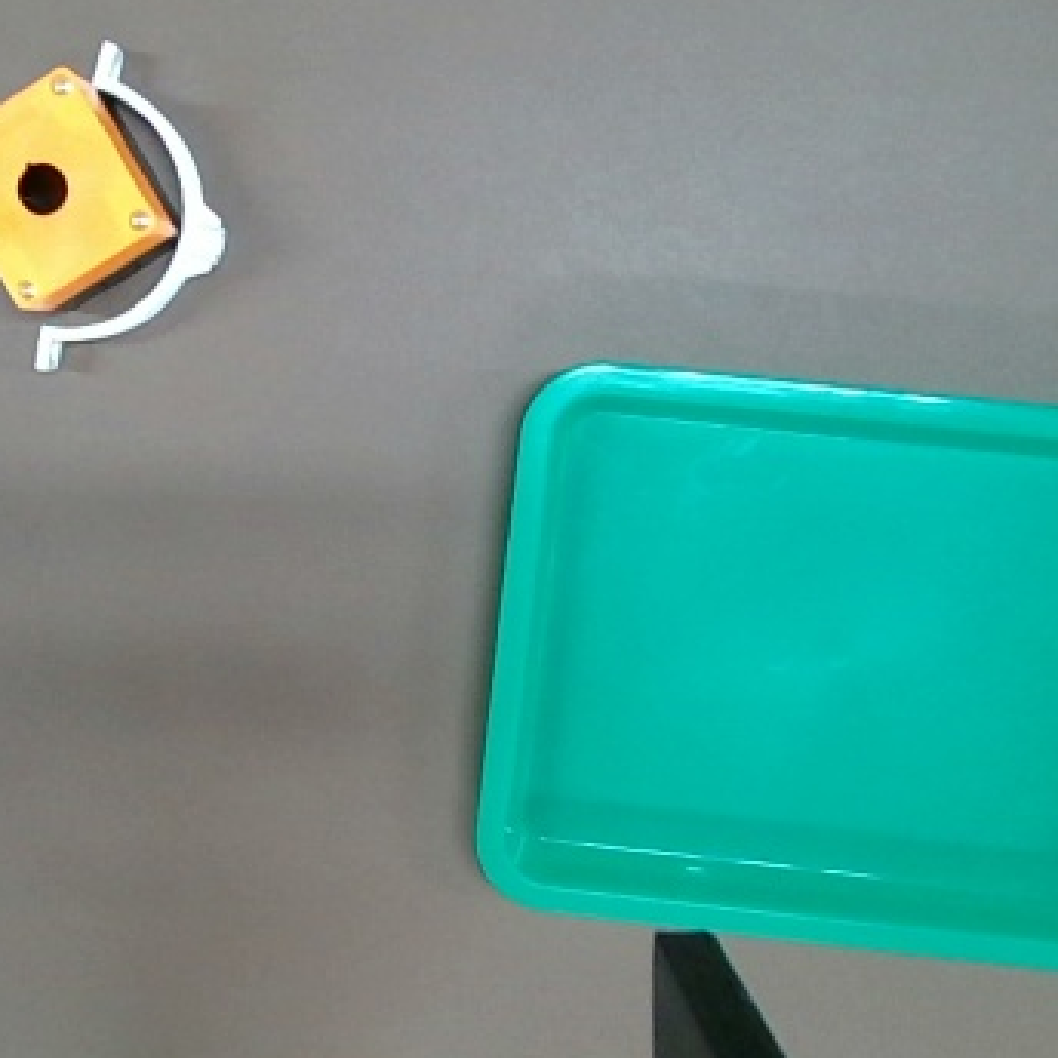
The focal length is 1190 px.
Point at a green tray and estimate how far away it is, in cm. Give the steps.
Position in the image: (871, 665)
Edges: (843, 943), (901, 395)
Span in pixels = √((901 − 843)² + (943 − 395)²) = 551 px
Actual span ≈ 26.0 cm
Distance from the camera = focal length × actual span ÷ span in pixels = 1190 × 26.0 ÷ 551 = 56.2 cm
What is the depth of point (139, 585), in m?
0.591
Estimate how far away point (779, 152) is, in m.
0.535
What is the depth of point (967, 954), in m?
0.566
